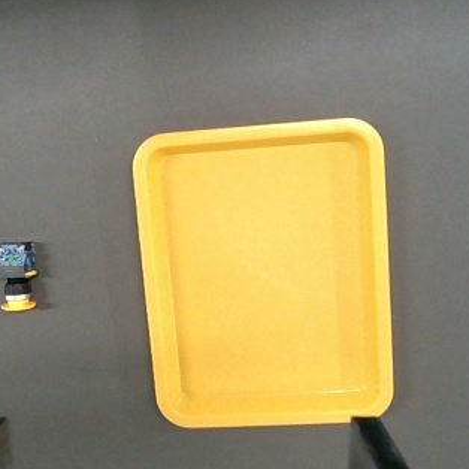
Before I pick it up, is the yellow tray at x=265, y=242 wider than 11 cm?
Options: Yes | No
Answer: Yes
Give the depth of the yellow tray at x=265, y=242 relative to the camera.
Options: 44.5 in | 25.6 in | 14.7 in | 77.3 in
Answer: 25.6 in
